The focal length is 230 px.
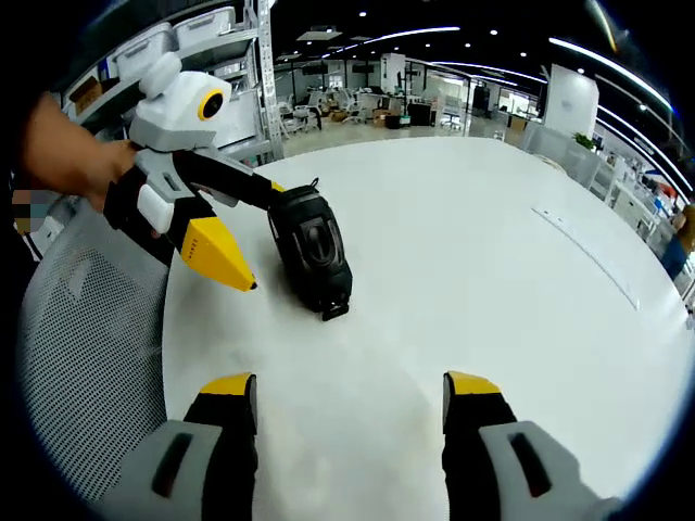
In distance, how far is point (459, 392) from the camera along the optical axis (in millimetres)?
81

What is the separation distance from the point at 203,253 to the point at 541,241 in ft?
1.271

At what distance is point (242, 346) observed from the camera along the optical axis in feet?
0.561

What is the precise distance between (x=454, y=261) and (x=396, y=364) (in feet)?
0.430

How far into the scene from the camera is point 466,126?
12.985 ft

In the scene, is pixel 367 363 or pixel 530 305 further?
pixel 530 305

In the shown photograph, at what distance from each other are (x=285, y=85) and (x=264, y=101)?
4.952 metres

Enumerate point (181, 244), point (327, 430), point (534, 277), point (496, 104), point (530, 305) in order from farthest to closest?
point (496, 104) > point (534, 277) > point (530, 305) > point (327, 430) > point (181, 244)

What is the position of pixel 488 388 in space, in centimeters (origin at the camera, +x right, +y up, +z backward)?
(6.1, -5.3, -7.9)

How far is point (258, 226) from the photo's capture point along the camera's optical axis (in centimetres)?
29.3

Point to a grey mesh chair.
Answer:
(76, 327)

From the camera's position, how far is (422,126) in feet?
13.283

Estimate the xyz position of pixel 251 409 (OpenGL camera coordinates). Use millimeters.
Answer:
(-43, -61, -79)

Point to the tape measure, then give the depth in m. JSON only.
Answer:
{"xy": [313, 248], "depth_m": 0.162}

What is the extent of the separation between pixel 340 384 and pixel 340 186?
12.01 inches

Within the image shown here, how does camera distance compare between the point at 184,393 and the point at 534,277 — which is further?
the point at 534,277

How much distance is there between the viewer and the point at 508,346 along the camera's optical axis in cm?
15.5

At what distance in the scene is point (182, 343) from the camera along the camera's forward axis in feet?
0.556

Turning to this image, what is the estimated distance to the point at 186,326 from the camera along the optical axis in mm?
184
